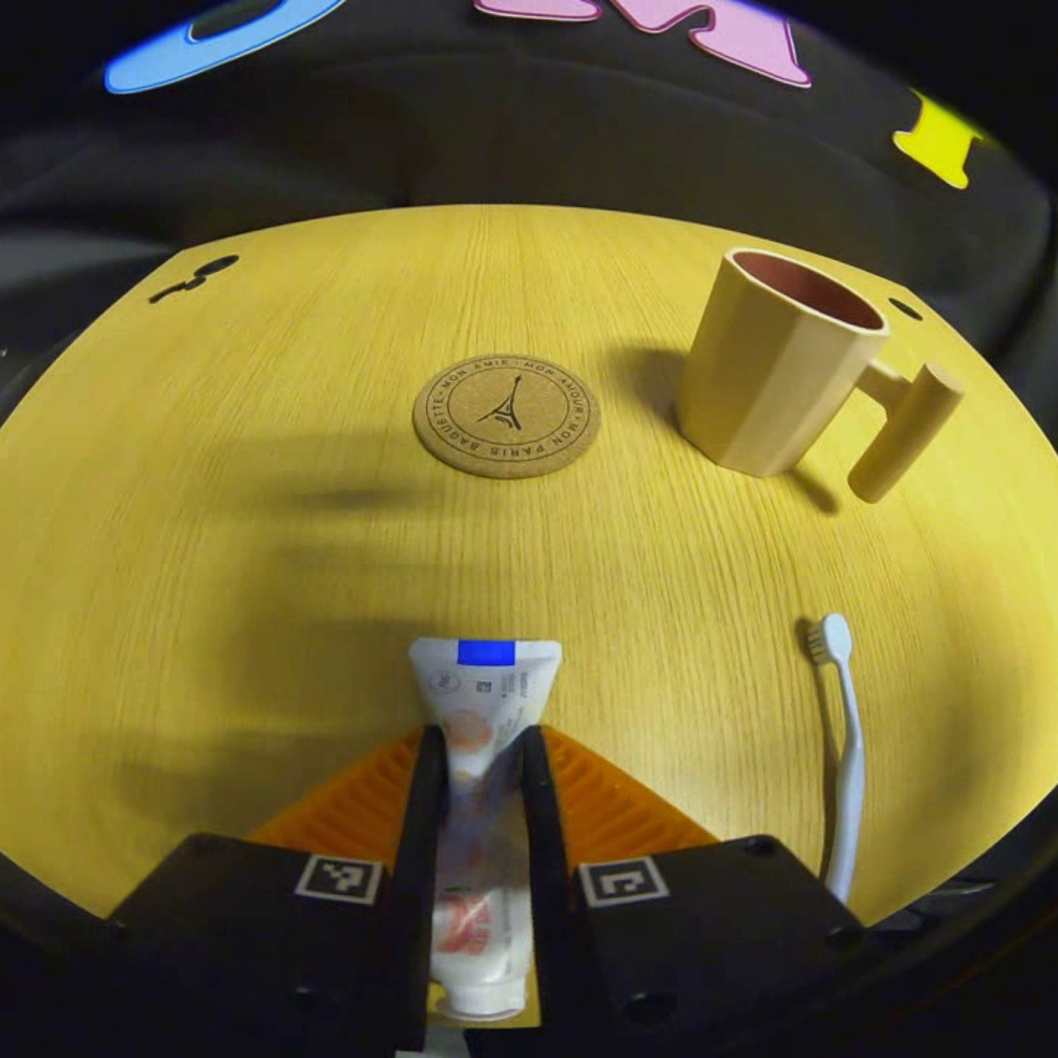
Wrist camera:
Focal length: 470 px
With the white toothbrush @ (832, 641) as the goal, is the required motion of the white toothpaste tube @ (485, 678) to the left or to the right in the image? Right
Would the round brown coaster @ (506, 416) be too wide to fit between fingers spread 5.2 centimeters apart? Yes
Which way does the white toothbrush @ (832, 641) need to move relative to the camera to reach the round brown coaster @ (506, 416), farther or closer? Farther
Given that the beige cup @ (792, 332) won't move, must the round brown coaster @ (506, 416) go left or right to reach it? Right
